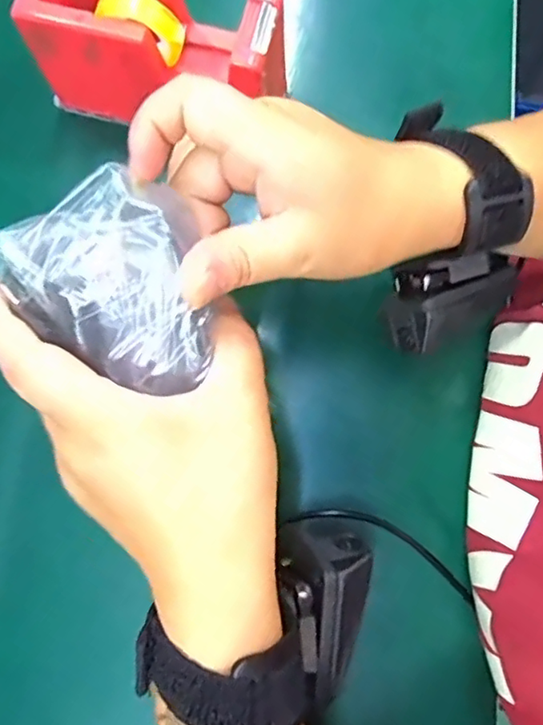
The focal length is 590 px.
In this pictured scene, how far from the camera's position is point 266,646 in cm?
20.3

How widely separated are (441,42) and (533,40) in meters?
0.389

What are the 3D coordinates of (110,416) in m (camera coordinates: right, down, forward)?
(-0.054, 0.018, 0.199)

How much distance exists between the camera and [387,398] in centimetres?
32.4

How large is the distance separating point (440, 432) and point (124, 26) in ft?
0.854

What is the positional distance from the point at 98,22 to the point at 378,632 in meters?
0.323

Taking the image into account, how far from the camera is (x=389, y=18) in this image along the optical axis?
0.355m

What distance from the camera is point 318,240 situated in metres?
0.208

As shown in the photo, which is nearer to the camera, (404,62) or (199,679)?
(199,679)

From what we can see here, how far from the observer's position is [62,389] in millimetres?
200

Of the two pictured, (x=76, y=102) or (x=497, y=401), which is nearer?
(x=497, y=401)

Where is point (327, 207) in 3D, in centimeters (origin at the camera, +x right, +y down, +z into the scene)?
(2.0, -5.5, 20.5)

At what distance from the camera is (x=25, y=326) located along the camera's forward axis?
20.5 cm

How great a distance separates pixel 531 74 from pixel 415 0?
43.2 centimetres

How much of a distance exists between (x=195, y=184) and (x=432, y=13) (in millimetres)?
248

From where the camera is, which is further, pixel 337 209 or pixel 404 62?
pixel 404 62

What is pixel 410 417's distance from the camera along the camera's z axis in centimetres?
32.1

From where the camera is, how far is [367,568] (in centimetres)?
25.0

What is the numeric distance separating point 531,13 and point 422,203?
22.04 inches

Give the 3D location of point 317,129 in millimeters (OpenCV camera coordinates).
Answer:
(16, -81, 200)

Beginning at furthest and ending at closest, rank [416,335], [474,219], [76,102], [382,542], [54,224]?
[76,102]
[382,542]
[416,335]
[474,219]
[54,224]

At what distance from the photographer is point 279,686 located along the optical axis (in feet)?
0.670

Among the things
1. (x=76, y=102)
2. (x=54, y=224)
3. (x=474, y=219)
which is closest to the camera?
(x=54, y=224)
